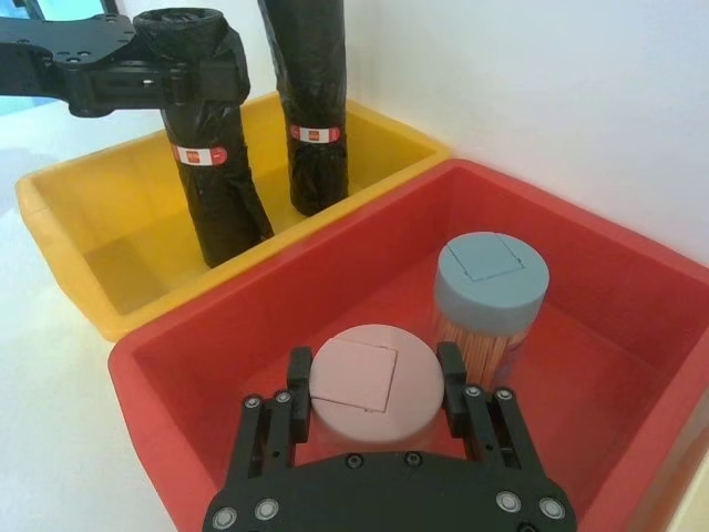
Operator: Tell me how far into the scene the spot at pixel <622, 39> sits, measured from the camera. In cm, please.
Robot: 20.8 centimetres
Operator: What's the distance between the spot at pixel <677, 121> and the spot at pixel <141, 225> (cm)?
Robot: 35.4 centimetres
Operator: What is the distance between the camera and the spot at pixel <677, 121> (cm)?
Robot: 20.6 centimetres
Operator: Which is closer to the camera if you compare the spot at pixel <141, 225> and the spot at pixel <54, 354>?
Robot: the spot at pixel <54, 354>
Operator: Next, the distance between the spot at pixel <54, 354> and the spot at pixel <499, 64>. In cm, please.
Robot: 32.3 centimetres
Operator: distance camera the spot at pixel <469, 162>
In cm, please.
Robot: 29.7 centimetres
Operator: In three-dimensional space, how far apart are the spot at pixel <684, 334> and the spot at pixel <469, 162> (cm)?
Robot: 15.9 centimetres
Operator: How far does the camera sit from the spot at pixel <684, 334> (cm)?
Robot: 22.5 centimetres
